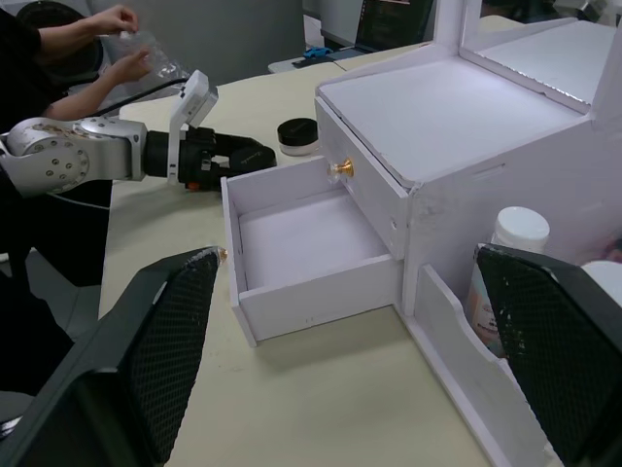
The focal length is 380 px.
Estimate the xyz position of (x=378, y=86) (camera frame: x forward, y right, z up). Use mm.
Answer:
(299, 55, 113)

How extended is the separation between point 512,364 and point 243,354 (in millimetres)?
212

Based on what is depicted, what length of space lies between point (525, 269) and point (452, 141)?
6.19 inches

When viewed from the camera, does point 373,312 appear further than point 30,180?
No

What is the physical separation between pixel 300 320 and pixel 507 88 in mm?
219

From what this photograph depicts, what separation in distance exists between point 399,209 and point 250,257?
0.161m

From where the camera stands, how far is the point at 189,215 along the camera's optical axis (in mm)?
406

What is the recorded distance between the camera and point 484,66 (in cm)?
29.3

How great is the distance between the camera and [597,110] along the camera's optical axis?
205 mm

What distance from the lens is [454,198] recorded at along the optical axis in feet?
0.680

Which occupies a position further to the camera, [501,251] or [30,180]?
[30,180]

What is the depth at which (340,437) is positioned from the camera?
0.220m

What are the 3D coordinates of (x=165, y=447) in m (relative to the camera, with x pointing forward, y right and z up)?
(0.066, -0.025, -0.038)

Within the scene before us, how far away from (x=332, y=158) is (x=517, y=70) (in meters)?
0.146

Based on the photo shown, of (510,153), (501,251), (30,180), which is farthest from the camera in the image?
(30,180)

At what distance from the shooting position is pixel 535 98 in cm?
24.6

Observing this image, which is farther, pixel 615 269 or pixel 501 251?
pixel 615 269

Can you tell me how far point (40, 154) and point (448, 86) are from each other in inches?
13.63

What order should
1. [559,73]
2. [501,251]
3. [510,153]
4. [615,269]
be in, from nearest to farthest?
[501,251] → [615,269] → [510,153] → [559,73]

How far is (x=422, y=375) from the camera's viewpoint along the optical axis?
0.802 ft

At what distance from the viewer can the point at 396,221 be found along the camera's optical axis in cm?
21.7

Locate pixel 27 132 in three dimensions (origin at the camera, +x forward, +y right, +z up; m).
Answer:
(0.334, -0.249, 0.086)

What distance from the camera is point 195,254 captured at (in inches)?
3.23
